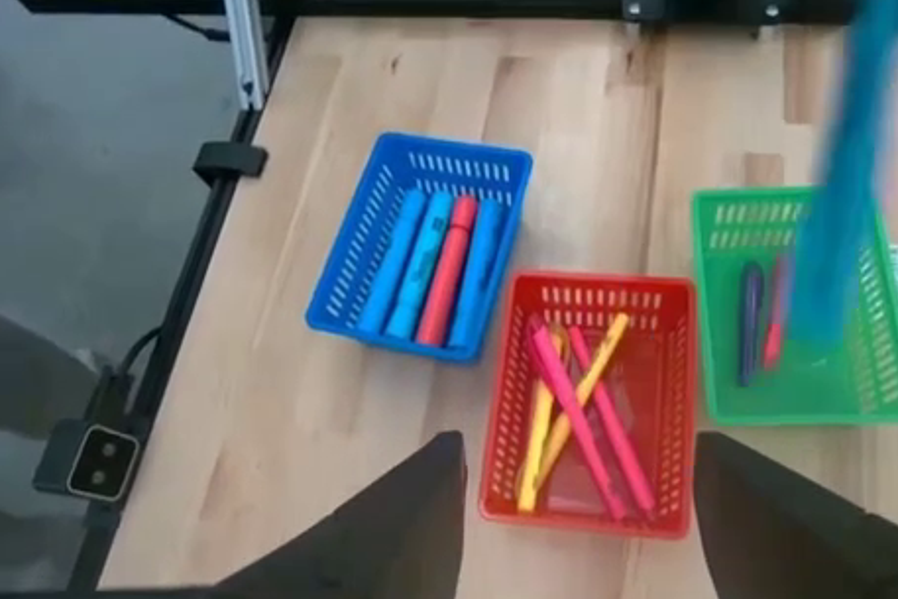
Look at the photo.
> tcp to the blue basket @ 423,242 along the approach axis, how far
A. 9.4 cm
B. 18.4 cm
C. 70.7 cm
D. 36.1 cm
D.
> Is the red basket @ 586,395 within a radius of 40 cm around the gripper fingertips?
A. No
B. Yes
B.
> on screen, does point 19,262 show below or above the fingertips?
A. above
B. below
A.
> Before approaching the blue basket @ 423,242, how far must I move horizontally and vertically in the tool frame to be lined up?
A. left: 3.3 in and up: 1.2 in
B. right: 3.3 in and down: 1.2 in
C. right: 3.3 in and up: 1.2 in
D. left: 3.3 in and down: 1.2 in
D.
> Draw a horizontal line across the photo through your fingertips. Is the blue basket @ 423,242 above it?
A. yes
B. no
A.
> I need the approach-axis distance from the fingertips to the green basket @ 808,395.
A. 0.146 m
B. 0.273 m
B.
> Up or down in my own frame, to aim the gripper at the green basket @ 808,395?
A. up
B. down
B.
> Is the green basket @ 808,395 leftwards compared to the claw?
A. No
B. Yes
A.
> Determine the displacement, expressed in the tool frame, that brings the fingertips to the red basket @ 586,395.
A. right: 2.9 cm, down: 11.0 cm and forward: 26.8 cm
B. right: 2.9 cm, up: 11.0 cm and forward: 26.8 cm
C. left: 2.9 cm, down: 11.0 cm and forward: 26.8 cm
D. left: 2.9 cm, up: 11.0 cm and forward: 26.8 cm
A.
